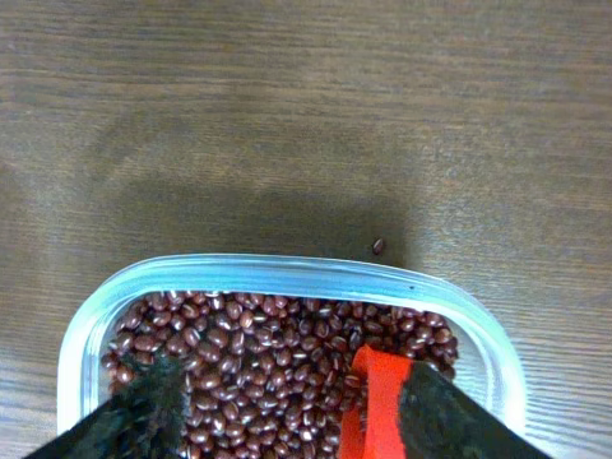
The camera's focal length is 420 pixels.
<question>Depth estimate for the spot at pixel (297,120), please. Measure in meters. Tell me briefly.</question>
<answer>About 0.204 m from the camera.</answer>
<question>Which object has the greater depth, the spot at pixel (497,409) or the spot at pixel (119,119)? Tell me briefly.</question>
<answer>The spot at pixel (119,119), I'd say.</answer>
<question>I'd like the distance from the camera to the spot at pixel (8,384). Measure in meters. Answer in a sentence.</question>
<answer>It's about 0.223 m away.</answer>
